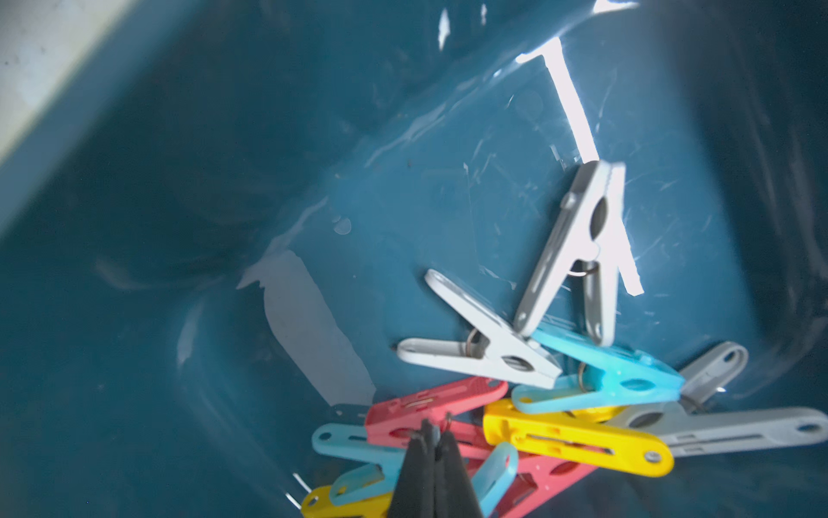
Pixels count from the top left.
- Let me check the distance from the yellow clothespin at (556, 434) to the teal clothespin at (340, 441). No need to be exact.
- 8 centimetres
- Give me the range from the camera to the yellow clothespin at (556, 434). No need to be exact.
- 10 centimetres
